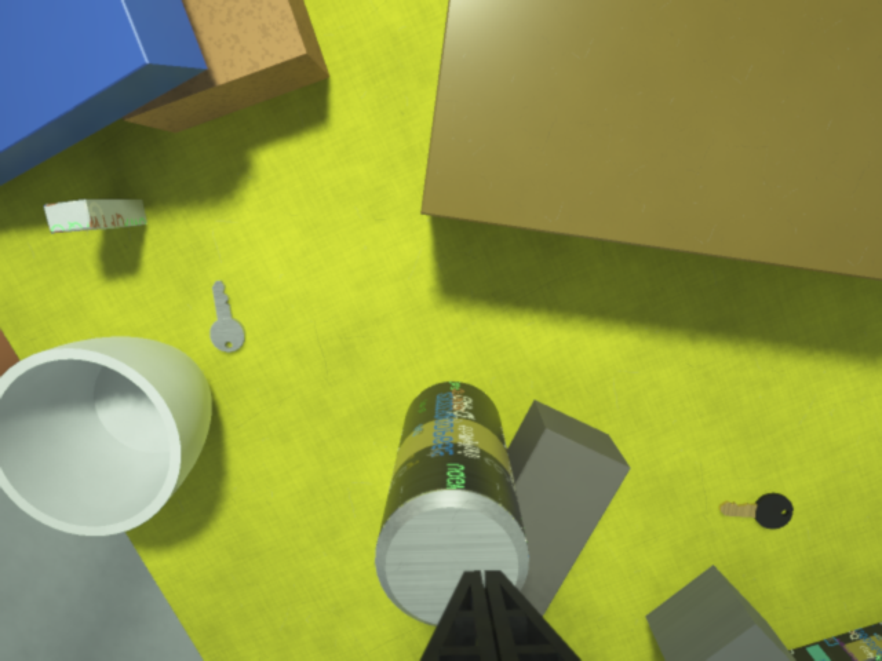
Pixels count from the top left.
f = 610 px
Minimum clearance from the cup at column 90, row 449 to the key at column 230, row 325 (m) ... 0.014
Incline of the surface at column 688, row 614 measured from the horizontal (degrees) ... 90
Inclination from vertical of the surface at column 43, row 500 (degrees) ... 1
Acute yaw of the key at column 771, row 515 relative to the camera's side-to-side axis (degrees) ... 6
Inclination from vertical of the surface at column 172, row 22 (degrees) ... 22
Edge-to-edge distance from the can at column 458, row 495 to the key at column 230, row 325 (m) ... 0.095
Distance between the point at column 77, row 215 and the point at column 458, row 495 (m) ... 0.205
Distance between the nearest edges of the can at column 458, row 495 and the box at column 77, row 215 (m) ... 0.166
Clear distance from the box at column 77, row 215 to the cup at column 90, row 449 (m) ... 0.049
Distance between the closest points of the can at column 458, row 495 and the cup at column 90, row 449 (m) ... 0.095
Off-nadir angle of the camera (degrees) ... 12
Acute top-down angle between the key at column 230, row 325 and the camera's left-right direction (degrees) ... 86
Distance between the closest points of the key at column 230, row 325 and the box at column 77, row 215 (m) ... 0.045
